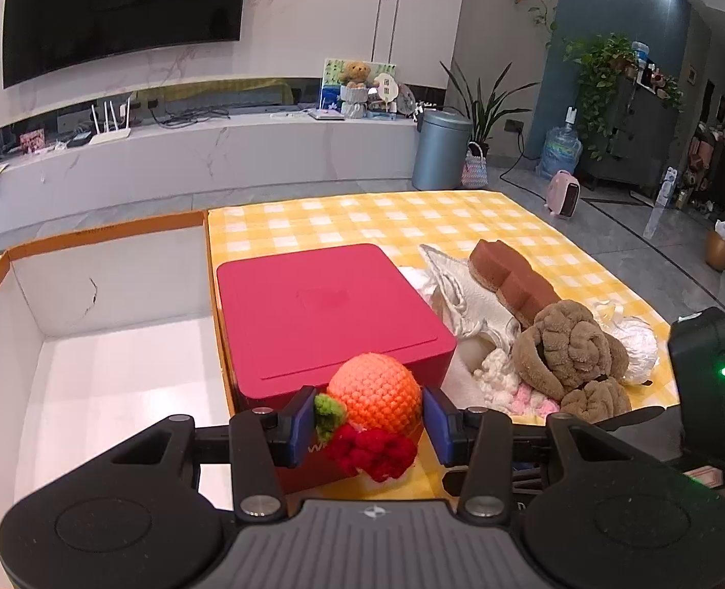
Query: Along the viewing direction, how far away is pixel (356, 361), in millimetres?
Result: 144 mm
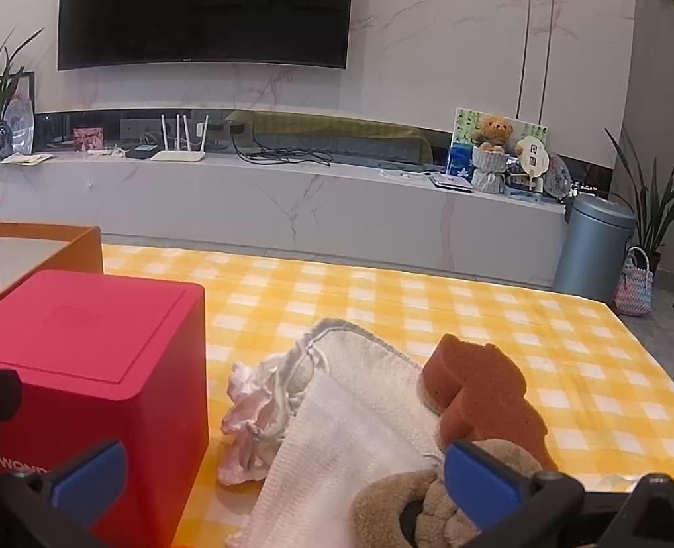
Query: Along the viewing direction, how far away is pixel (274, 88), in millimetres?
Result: 1847 mm
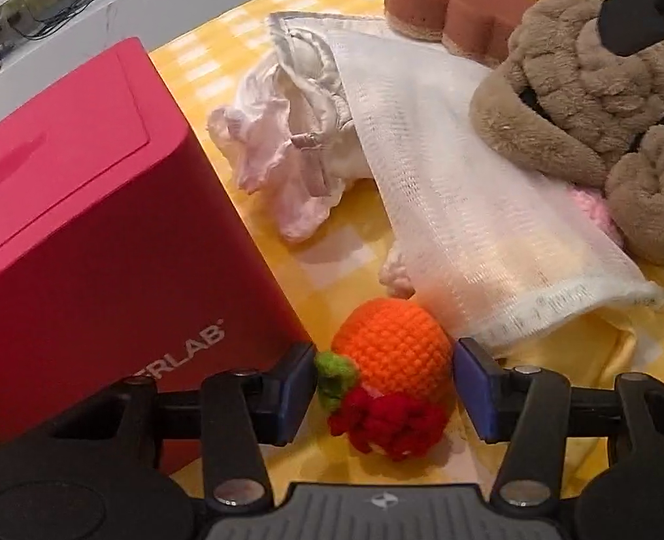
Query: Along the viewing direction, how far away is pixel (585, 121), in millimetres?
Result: 170 mm
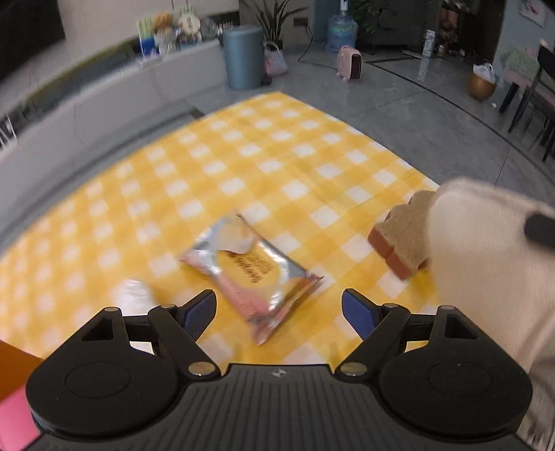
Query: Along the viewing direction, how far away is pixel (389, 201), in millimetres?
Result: 297 mm
